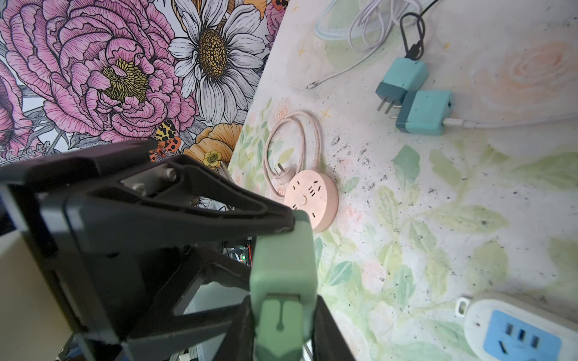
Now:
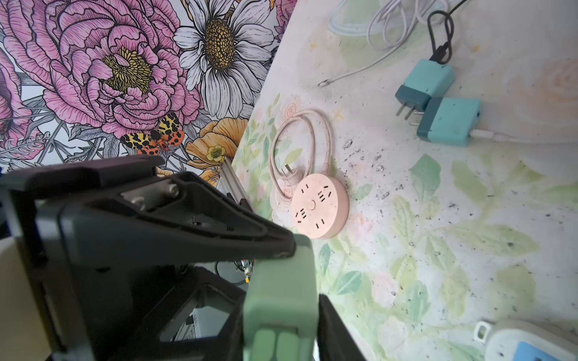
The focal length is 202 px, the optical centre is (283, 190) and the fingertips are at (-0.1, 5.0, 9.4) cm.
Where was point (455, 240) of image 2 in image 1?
[435, 223]
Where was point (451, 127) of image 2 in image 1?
[425, 117]
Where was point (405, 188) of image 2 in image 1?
[388, 178]
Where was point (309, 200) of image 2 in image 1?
[300, 196]
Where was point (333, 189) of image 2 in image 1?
[322, 183]
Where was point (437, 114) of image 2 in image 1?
[413, 106]
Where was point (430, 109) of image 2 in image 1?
[406, 102]
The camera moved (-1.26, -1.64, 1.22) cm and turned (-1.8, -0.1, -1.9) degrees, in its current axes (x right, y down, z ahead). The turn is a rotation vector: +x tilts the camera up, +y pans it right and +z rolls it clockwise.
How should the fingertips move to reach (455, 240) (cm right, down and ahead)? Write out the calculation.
Same point in image 1: (435, 223)
Lens distortion: small
Corrected for the turn = (435, 223) rotated by (1.8, 0.1, 1.9) degrees = (434, 222)
Parallax in x = 434 − 455 = -21 px
Pixels from centre = 434 − 283 = 151 px
Depth = (focal length × move right − pixels from centre × move ahead) / parallax = (202 × (-1.26) − 151 × 1.22) / (-21) = (-254.52 − 184.22) / (-21) = -438.74 / (-21) = 20.9 cm
Right of the camera ≈ 17.9 cm
Down from the camera ≈ 4.7 cm
Offset = (right, down, depth) − fingertips = (17.9, 4.7, 20.9) − (-0.1, 5.0, 9.4) = (18.0, -0.3, 11.5) cm
Between the fingers? no
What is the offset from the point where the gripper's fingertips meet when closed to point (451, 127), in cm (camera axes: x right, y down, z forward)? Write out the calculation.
Same point in image 1: (425, 117)
Lens distortion: small
Corrected for the turn = (425, 117) rotated by (1.8, 0.1, 1.9) degrees = (430, 114)
Parallax in x = 430 − 451 = -21 px
Pixels from centre = 430 − 283 = 147 px
Depth = (focal length × move right − pixels from centre × move ahead) / parallax = (202 × (-1.26) − 147 × 1.22) / (-21) = (-254.52 − 179.34) / (-21) = -433.86 / (-21) = 20.7 cm
Right of the camera ≈ 17.2 cm
Down from the camera ≈ -6.2 cm
Offset = (right, down, depth) − fingertips = (17.2, -6.2, 20.7) − (-0.1, 5.0, 9.4) = (17.3, -11.2, 11.3) cm
Between the fingers? no
